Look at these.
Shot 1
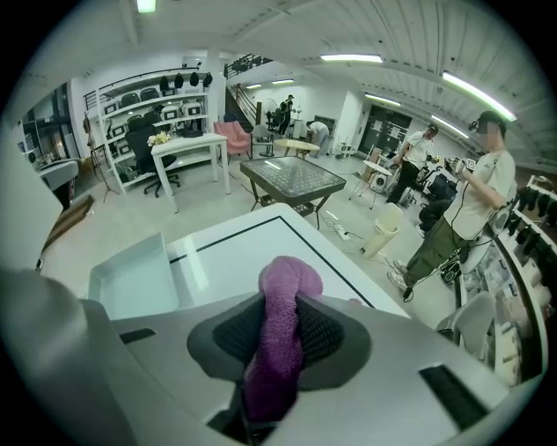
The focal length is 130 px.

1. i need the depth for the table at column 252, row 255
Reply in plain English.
Somewhere near 0.8 ft.
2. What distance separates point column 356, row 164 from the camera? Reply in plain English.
It's roughly 14.2 ft from the lens.
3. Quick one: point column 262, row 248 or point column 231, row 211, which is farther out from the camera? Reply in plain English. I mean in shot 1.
Point column 231, row 211 is further.
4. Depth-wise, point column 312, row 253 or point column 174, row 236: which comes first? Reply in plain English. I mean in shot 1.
Going with point column 312, row 253.
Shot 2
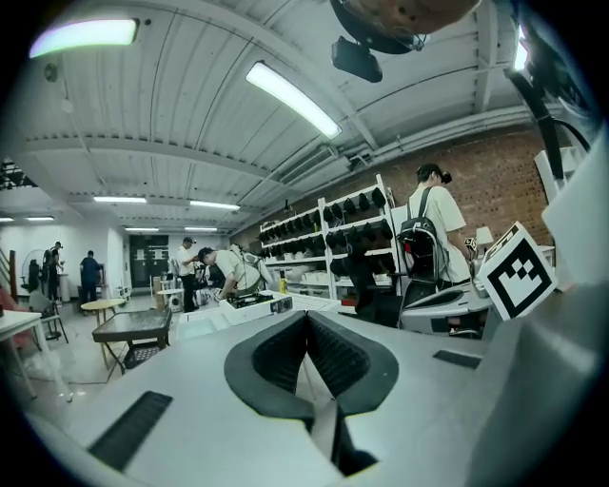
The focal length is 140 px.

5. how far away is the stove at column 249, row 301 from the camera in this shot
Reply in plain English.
2.4 ft.
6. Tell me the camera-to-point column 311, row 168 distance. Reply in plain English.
I'd say 8.3 ft.
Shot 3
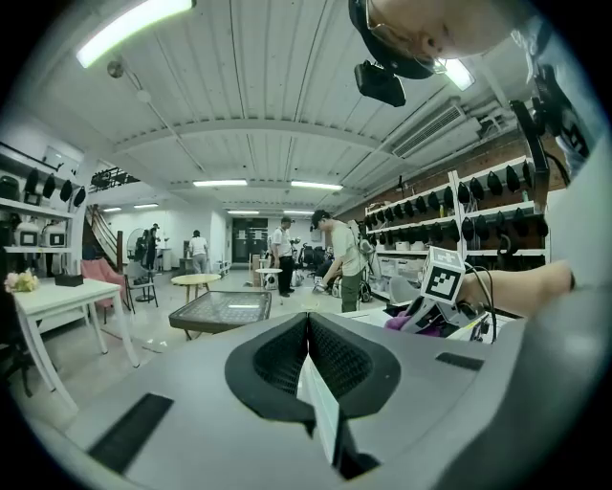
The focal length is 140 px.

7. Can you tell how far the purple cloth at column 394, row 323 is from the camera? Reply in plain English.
0.9 ft from the camera.
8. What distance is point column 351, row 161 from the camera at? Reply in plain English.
9.5 ft from the camera.
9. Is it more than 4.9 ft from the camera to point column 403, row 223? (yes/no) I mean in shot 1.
yes
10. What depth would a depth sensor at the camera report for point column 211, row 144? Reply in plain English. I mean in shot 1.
Around 4.3 ft.
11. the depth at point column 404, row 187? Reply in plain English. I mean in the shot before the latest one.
6.8 ft.
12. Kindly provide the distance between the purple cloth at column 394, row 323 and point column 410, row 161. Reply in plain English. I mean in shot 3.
About 10.0 ft apart.
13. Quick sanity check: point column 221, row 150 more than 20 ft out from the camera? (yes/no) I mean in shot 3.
no
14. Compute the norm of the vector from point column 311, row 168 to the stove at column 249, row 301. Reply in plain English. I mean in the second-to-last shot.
I get 8.2 ft.
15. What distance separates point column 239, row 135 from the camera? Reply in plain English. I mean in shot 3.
It's about 6.6 ft away.
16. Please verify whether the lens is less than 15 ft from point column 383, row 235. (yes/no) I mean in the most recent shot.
yes
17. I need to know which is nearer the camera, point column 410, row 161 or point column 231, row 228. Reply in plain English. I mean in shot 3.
Closer: point column 410, row 161
